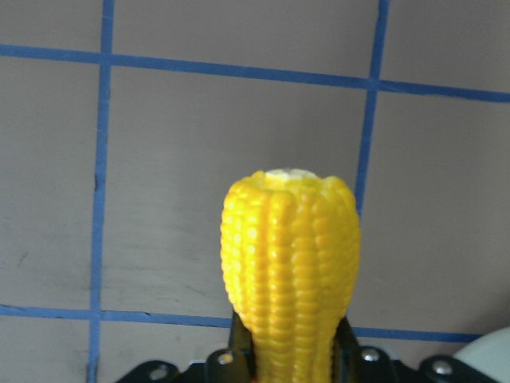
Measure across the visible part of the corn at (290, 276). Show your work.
True size ≈ 5.2 cm
Edges: (223, 276), (355, 276)
Size in the image = 355 − 223 = 132 px
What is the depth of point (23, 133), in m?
0.331
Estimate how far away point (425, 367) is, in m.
0.105
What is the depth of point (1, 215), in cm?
34.1
